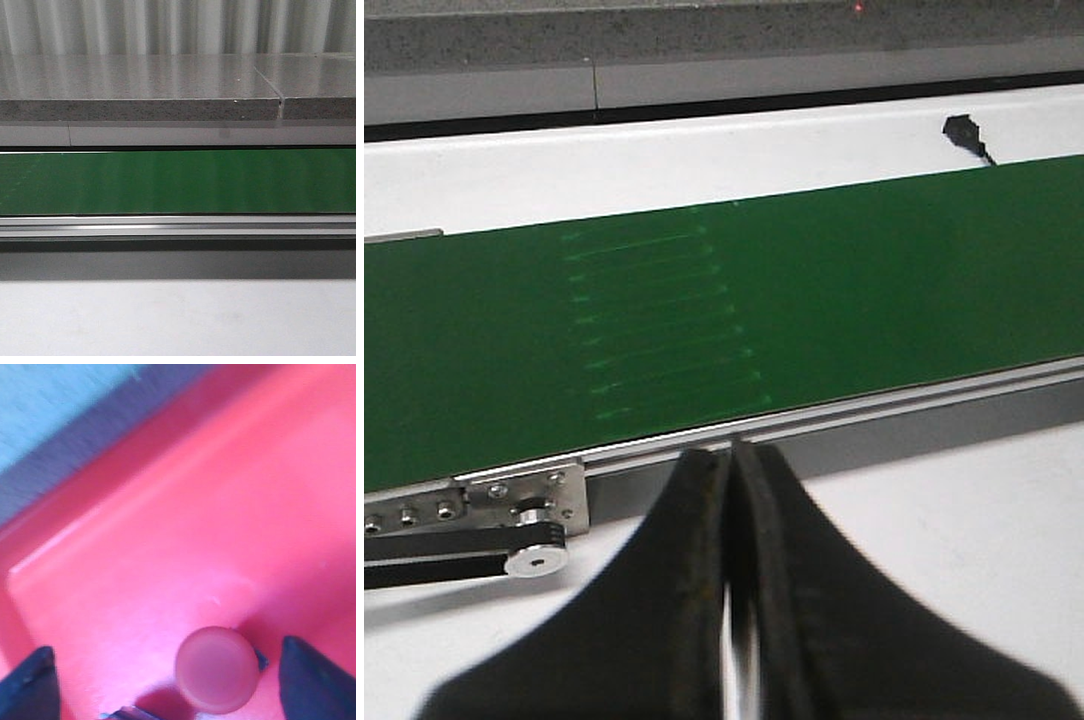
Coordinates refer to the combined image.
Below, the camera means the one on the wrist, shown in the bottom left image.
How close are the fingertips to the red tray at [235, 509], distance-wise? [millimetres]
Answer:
It's 177 millimetres.
